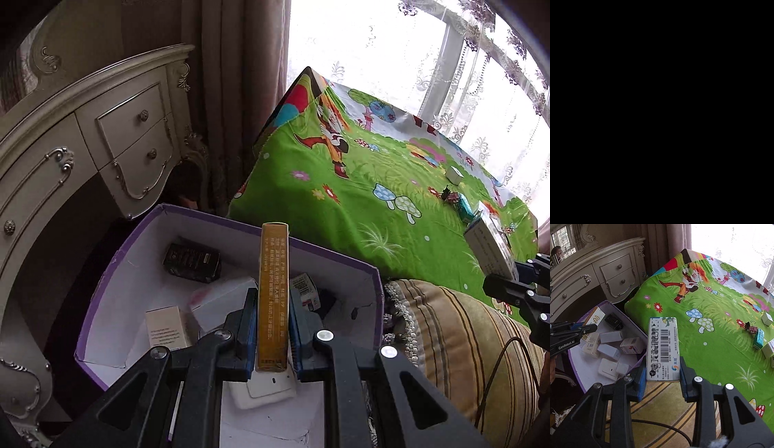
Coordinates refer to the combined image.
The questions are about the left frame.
Of the slim yellow carton at (274, 297) and the purple storage box at (374, 276), the one in front from the camera's view is the slim yellow carton.
Edge to edge, the slim yellow carton at (274, 297) spans 0.015 metres.
